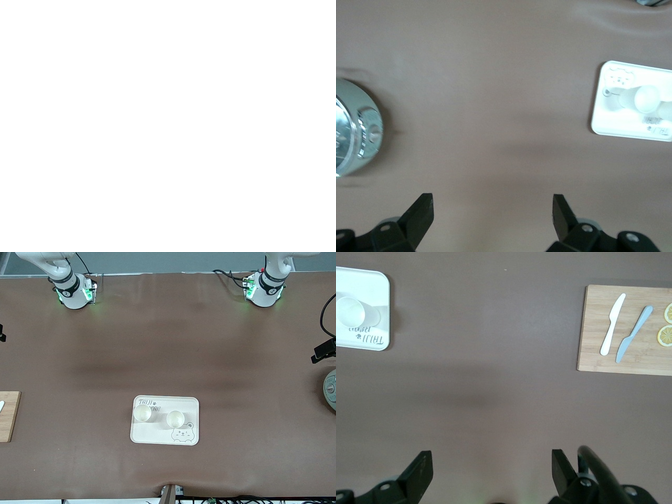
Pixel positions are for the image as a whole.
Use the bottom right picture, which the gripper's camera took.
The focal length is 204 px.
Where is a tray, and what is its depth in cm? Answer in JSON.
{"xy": [367, 341], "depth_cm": 60.2}
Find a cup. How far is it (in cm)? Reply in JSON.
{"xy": [352, 311], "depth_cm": 55.2}
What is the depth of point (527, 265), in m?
0.558
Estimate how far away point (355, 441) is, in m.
0.665
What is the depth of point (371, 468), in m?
0.680
